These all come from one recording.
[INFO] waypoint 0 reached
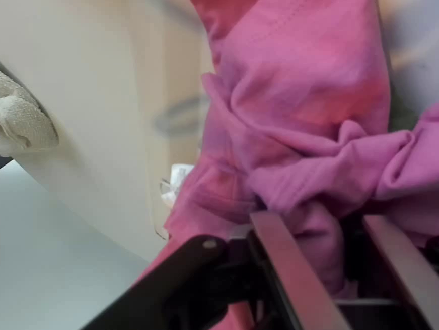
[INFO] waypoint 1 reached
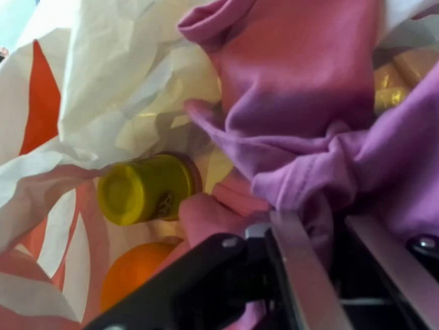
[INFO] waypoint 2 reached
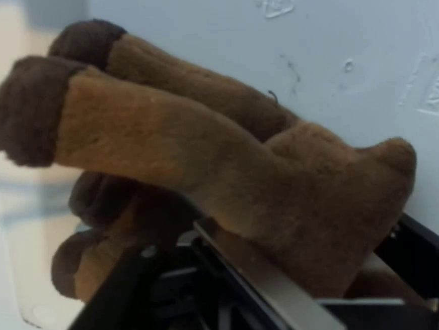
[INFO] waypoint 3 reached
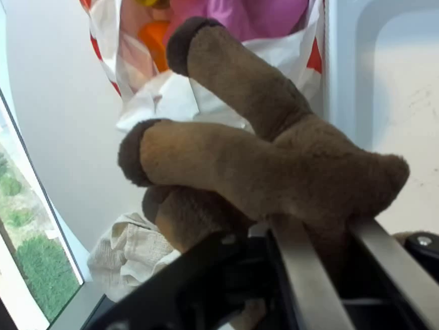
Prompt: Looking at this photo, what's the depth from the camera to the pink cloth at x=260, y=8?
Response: Approximately 43.6 centimeters

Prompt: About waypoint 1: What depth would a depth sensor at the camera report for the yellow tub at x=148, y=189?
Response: Approximately 22.3 centimeters

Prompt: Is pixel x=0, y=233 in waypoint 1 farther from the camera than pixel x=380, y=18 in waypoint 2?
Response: Yes

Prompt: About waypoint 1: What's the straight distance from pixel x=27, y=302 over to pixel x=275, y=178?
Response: Approximately 14.8 centimeters

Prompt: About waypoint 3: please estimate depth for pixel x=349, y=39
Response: Approximately 36.6 centimeters

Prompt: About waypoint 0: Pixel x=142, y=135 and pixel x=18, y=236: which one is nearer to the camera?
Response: Pixel x=142, y=135

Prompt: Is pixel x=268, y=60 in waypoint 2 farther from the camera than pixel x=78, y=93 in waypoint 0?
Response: No

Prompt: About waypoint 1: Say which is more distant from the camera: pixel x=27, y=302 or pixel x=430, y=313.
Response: Pixel x=27, y=302

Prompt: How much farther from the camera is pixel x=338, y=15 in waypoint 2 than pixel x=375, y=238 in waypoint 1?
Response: 2.6 centimeters

